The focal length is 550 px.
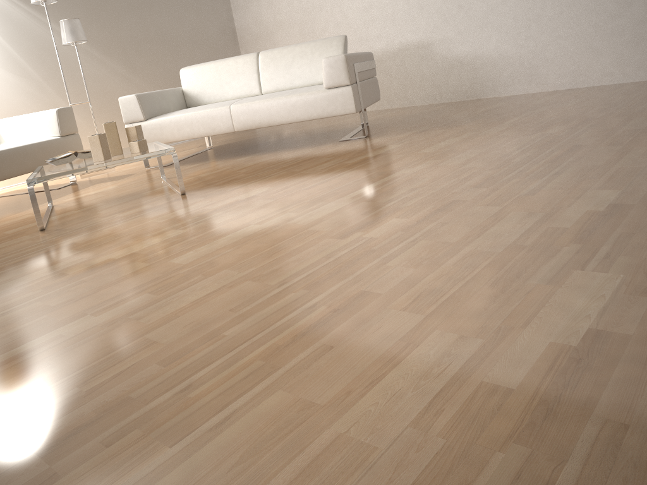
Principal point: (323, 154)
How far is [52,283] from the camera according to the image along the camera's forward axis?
1.74 m

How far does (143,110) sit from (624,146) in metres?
3.15

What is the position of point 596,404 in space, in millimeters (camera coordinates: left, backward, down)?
(-364, -739, 335)

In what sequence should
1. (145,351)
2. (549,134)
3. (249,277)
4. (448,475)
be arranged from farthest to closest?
(549,134) → (249,277) → (145,351) → (448,475)

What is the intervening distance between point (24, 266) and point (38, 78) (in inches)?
141

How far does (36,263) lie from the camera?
2.03 metres

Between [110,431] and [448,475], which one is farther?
[110,431]

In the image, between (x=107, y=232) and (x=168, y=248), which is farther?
(x=107, y=232)

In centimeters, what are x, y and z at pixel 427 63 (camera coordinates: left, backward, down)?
(-97, -517, -85)

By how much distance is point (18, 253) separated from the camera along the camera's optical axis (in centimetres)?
224

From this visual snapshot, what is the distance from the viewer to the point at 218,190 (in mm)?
2817

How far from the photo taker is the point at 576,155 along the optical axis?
2143 millimetres

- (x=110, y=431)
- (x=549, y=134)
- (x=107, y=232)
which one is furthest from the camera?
(x=549, y=134)

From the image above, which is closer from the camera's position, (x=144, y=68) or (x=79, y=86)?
(x=79, y=86)

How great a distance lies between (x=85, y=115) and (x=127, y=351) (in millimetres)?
4682

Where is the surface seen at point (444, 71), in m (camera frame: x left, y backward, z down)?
(-1.11, -5.07, -0.76)

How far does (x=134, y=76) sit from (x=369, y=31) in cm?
247

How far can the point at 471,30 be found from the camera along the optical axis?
15.8 feet

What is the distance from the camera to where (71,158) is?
310 centimetres

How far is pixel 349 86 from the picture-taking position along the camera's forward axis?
3588 millimetres

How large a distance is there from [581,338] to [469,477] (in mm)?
356

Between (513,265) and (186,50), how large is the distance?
5.57m

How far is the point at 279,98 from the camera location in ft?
12.2
